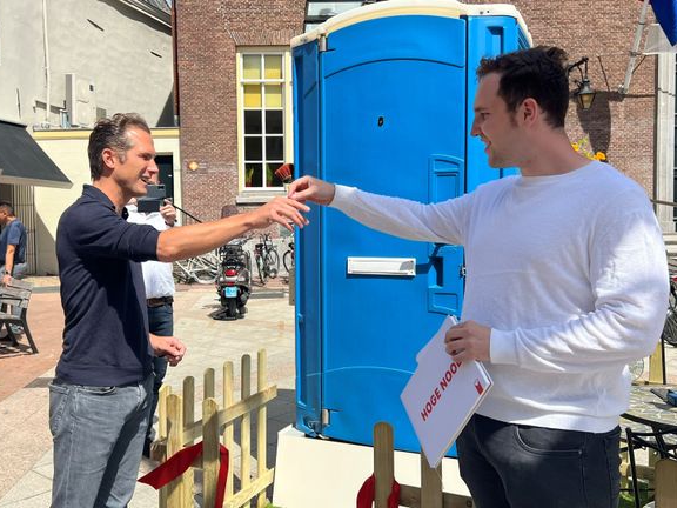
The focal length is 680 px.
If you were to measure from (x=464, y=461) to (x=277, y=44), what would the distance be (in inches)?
669

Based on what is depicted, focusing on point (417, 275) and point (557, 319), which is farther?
point (417, 275)

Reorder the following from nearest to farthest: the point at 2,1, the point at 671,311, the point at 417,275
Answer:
the point at 417,275
the point at 671,311
the point at 2,1

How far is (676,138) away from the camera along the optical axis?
17.4 m

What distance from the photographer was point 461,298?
3.92 meters

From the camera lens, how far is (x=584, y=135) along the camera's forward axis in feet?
57.7

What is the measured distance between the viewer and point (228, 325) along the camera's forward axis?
1075 cm

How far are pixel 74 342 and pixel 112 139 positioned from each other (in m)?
0.79

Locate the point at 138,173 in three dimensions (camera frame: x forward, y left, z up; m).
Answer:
(2.64, 0.79, 0.32)

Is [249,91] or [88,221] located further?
[249,91]

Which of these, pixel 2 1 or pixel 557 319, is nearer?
pixel 557 319

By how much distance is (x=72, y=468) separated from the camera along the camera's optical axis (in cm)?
244

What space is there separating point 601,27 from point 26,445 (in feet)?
55.5

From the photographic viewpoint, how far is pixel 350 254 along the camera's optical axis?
401 centimetres

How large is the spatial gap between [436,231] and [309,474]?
2195mm

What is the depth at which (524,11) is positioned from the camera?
17676 millimetres

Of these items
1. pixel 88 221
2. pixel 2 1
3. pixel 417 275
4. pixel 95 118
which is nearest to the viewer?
pixel 88 221

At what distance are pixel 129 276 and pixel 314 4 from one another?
1677 centimetres

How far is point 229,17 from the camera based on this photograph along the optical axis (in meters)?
17.7

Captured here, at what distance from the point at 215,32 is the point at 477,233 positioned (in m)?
17.1

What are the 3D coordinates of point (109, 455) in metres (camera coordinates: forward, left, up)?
(2.57, 0.88, -0.77)

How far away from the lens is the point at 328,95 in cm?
403

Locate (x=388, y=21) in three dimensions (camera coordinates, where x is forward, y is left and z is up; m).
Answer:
(3.86, -0.28, 1.31)
